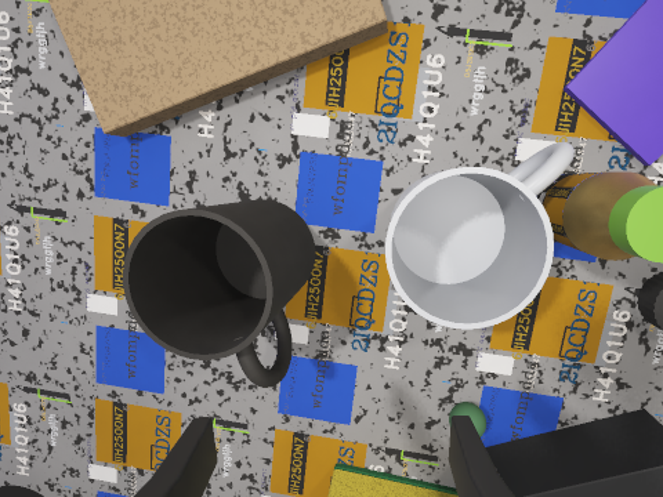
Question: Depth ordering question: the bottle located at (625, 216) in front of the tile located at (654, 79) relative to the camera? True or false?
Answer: True.

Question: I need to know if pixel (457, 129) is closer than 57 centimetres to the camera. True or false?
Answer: True.

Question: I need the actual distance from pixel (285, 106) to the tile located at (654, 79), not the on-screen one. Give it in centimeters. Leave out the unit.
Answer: 23.1

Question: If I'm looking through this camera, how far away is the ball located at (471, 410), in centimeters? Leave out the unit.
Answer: 26.2

